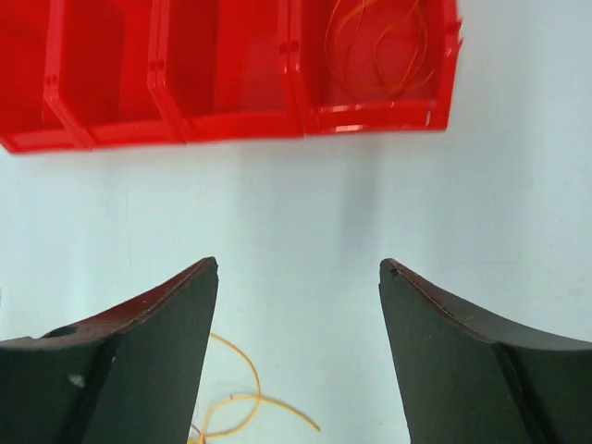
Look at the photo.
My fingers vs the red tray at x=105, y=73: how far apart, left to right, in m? 0.214 left
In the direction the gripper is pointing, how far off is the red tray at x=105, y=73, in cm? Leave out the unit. 29.8
